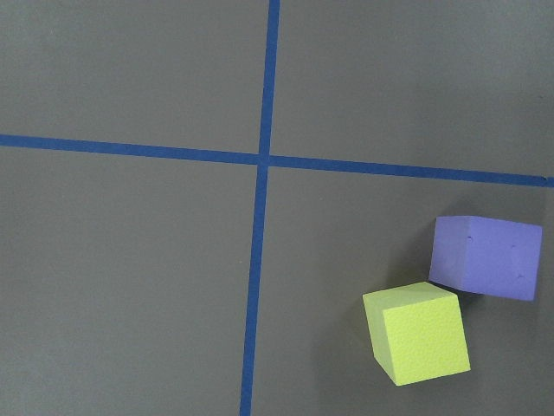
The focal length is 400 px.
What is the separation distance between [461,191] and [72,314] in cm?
38.3

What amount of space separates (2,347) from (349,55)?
0.420 meters

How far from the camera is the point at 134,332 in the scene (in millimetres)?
370

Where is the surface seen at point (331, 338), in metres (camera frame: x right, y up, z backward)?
(0.052, -0.121, -0.379)

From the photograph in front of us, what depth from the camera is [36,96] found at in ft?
1.206

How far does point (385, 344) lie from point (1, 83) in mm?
408

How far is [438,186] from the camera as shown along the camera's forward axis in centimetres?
38.6

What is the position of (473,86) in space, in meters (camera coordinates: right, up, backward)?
(0.190, 0.120, -0.390)

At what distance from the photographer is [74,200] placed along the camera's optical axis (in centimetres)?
36.8

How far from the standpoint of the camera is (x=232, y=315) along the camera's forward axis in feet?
1.228

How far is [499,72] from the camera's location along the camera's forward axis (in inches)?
15.41

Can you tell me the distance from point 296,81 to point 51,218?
0.260 meters

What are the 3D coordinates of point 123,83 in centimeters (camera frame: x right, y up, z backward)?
(-14.2, 11.7, -37.2)

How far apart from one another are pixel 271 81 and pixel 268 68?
0.012 metres

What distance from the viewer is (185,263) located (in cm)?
37.3

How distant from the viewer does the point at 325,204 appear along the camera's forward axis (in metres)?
0.381

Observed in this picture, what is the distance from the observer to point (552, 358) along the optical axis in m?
0.390

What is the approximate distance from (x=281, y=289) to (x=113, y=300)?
0.155 meters
